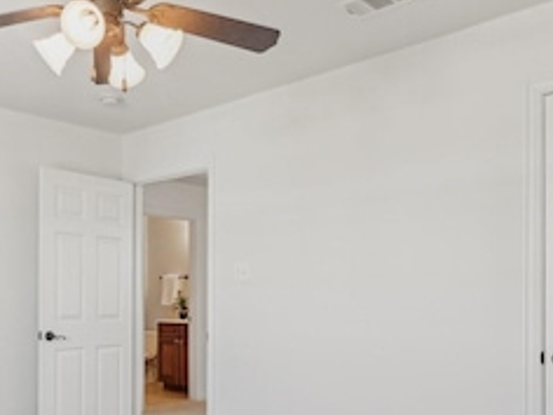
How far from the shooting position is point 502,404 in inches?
118

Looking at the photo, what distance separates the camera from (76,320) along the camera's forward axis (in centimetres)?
422

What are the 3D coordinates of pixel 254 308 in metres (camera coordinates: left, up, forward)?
(0.16, -0.66, 3.98)

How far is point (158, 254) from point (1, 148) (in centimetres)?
528

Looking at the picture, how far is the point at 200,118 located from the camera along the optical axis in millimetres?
4426

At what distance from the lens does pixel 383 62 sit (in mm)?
3595

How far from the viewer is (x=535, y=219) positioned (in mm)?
3004

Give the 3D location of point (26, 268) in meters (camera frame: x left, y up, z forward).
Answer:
(1.76, -0.43, 4.15)

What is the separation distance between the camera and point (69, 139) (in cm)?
456

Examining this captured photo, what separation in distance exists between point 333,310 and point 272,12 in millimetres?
1623

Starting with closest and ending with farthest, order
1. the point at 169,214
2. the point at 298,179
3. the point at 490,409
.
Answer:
the point at 490,409 → the point at 298,179 → the point at 169,214

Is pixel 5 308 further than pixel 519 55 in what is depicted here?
Yes

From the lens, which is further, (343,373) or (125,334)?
(125,334)

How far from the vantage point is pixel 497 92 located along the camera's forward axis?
3.20 meters

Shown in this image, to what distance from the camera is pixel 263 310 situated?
12.9 ft

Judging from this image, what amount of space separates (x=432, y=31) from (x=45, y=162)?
8.74ft

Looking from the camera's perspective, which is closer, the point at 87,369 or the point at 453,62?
the point at 453,62

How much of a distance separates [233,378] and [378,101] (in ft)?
6.23

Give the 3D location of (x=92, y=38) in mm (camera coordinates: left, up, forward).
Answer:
(580, 513, 1948)

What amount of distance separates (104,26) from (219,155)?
7.48ft

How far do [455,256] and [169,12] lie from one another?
1.86 m

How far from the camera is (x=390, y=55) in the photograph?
11.7 feet

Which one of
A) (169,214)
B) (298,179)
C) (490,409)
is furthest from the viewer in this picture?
(169,214)
